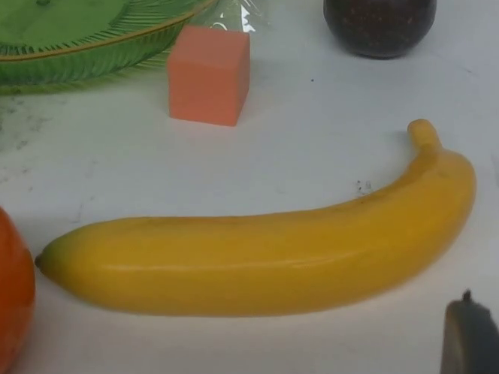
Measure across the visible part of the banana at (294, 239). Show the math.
Physical size ≈ 16.7 cm
Endpoints: (93, 304), (476, 182)
Apparent size = √((476 − 93)² + (304 − 182)²) = 402 px
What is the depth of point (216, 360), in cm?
25.7
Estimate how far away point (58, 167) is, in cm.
33.2
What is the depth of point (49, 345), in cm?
25.9
